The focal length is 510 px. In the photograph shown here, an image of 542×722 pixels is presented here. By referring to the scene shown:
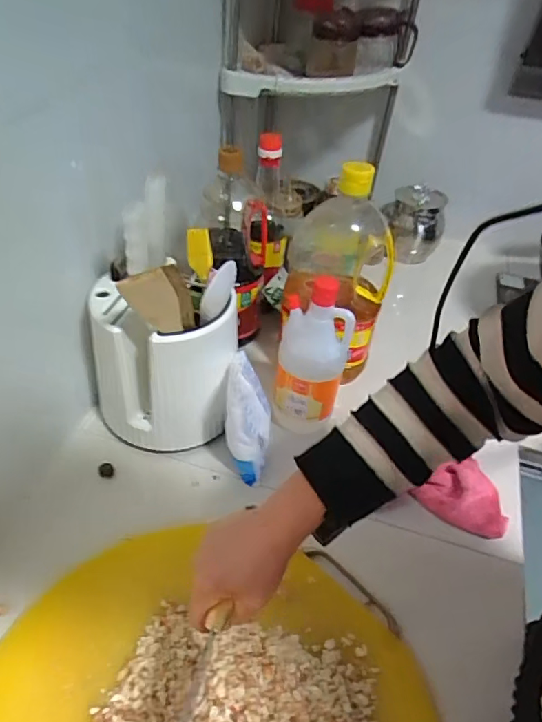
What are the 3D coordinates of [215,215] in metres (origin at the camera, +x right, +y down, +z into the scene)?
(-0.084, -0.208, 0.768)

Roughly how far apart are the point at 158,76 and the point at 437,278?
0.69 m

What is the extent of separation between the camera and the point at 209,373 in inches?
24.99

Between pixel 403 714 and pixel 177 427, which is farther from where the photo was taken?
pixel 177 427

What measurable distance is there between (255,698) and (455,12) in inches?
43.53

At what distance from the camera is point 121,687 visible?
43.0cm

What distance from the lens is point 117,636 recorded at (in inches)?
18.96

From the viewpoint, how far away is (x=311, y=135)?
1147mm

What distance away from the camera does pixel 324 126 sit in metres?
1.13

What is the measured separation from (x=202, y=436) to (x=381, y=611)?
30.8 cm

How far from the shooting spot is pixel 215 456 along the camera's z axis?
2.213ft

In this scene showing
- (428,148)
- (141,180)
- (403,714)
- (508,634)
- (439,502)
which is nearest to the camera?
(403,714)

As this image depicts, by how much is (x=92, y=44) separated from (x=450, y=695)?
1000 millimetres

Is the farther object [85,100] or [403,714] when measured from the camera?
[85,100]

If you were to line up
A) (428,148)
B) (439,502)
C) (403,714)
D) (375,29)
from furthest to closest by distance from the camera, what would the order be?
(428,148), (375,29), (439,502), (403,714)

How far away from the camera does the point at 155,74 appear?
932mm

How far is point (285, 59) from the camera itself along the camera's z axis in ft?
3.39

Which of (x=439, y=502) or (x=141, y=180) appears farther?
(x=141, y=180)

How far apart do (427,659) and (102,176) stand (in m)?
1.19

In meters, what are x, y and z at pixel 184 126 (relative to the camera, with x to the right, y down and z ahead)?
(-0.187, -0.492, 1.137)

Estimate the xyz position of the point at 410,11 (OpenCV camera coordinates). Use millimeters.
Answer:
(232, -582, 943)

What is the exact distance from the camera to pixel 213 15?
80.8 centimetres

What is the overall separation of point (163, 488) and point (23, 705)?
0.28 meters
